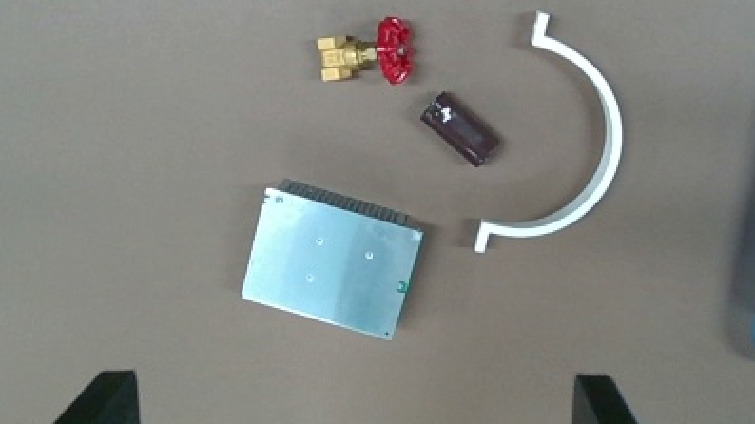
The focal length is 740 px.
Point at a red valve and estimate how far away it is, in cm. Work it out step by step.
Location: (392, 42)
Endpoints: (394, 18), (394, 84)
Span in pixels = 84 − 18 = 66 px
Actual span ≈ 5.0 cm
Distance from the camera = focal length × actual span ÷ span in pixels = 740 × 5.0 ÷ 66 = 56.1 cm
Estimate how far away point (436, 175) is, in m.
0.615
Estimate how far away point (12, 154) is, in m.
0.637
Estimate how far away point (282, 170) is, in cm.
62.3
